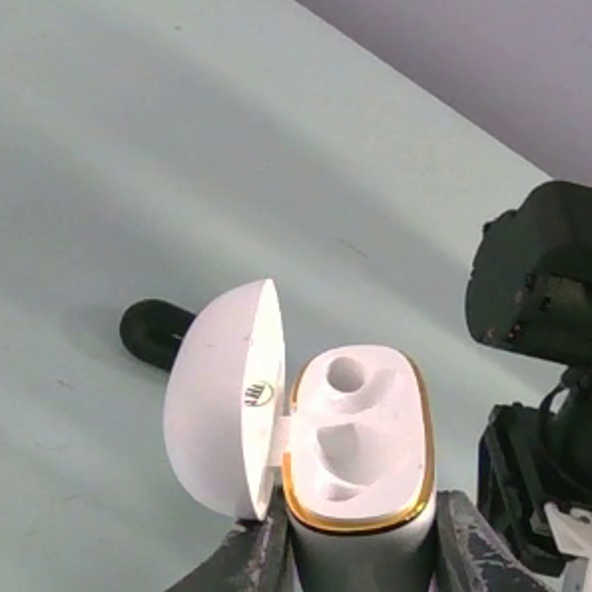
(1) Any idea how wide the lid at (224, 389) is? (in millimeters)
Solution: Something like 18mm.
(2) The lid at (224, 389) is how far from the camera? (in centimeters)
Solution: 12.3cm.
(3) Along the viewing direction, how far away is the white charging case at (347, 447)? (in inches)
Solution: Estimated at 5.0in.
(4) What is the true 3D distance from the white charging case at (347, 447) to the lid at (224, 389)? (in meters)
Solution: It's about 0.020m.
